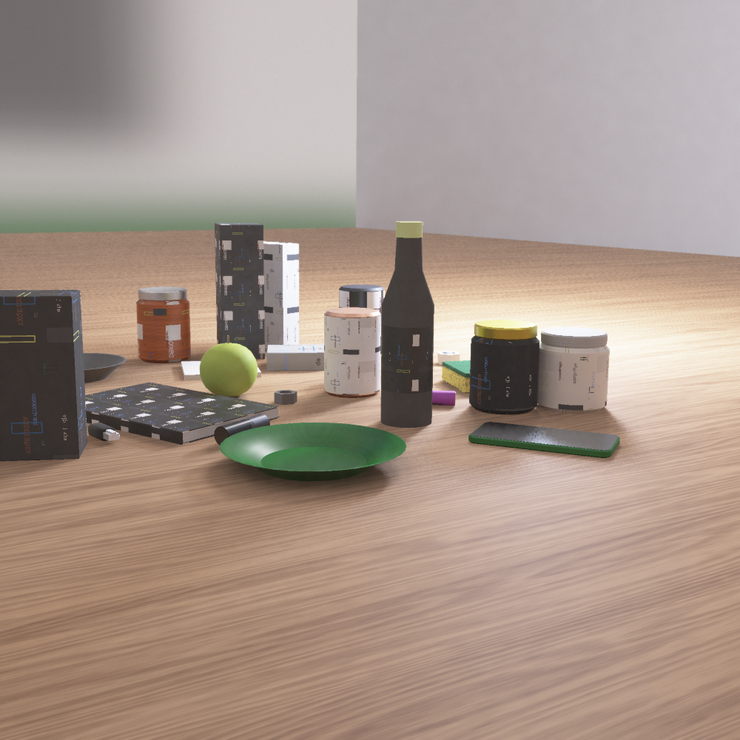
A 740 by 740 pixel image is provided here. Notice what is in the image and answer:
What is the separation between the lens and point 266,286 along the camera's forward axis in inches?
63.08

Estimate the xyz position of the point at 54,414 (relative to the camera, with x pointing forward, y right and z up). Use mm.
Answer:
(952, -311, -43)

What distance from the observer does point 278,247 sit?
1.57m

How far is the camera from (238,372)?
1223 mm

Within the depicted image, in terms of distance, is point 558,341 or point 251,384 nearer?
point 558,341

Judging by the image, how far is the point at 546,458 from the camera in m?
0.98

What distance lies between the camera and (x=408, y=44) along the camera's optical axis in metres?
5.79

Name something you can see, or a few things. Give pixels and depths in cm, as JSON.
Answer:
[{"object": "plate", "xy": [313, 450], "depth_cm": 98.9}, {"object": "box", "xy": [295, 357], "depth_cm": 143.1}]

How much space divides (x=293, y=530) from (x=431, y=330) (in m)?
0.39

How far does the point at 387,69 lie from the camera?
19.717ft

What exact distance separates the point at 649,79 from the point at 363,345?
3516mm

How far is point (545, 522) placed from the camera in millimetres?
793

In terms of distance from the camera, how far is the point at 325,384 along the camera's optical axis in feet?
4.17

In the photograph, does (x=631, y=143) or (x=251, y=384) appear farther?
(x=631, y=143)

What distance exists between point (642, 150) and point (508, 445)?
365.9cm

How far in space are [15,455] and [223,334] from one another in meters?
0.58

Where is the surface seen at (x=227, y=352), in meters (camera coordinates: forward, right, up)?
(1.226, -0.181, 0.022)

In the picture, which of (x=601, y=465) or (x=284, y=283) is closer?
(x=601, y=465)
